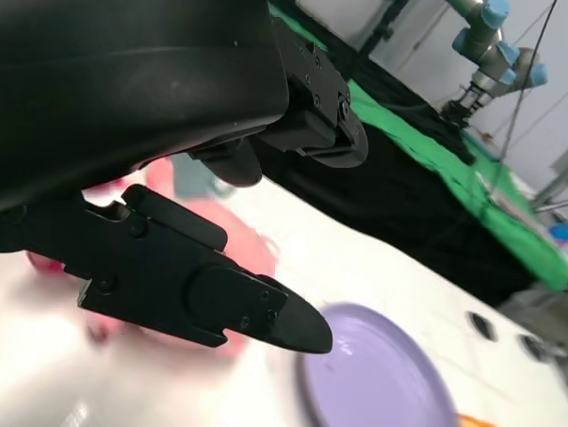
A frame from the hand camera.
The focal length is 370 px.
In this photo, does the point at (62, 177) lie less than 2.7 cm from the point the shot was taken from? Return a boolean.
false
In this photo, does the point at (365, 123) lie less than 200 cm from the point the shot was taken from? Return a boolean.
true
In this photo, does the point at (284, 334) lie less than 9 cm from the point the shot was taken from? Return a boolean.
false
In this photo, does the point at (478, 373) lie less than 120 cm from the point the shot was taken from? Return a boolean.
true
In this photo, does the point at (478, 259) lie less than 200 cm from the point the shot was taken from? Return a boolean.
true
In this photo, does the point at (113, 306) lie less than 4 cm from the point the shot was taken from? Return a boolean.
false
